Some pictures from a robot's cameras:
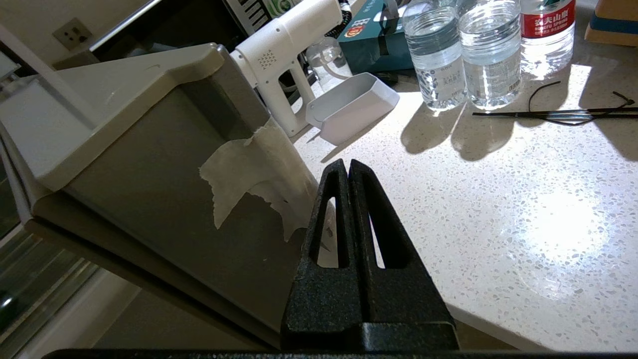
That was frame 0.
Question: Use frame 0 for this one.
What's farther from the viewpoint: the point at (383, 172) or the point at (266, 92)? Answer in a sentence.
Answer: Comparing how far the point at (383, 172) and the point at (266, 92) are from the camera, the farther is the point at (266, 92).

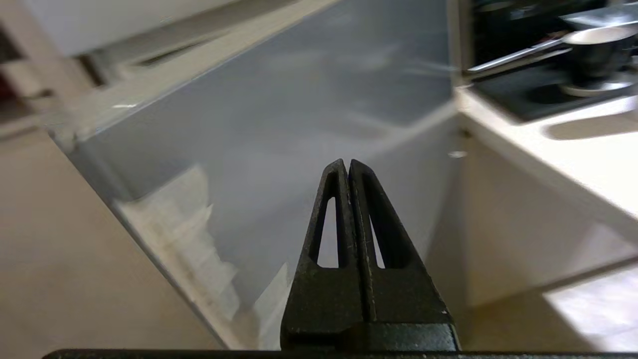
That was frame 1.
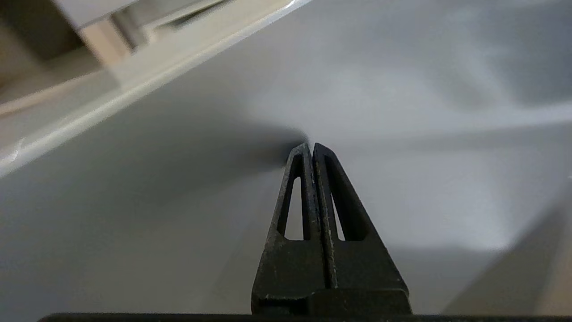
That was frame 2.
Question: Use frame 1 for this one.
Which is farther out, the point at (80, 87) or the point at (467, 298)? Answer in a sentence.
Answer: Given the point at (80, 87) and the point at (467, 298), the farther one from the lens is the point at (467, 298).

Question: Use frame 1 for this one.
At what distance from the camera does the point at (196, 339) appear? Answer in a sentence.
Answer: The distance between the lens and the point at (196, 339) is 97.1 cm.

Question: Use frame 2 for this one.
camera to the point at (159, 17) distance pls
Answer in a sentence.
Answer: The z-distance from the camera to the point at (159, 17) is 43.6 cm.

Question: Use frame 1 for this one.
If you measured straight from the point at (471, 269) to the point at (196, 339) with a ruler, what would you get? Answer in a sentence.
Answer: The distance of the point at (471, 269) from the point at (196, 339) is about 93.1 cm.

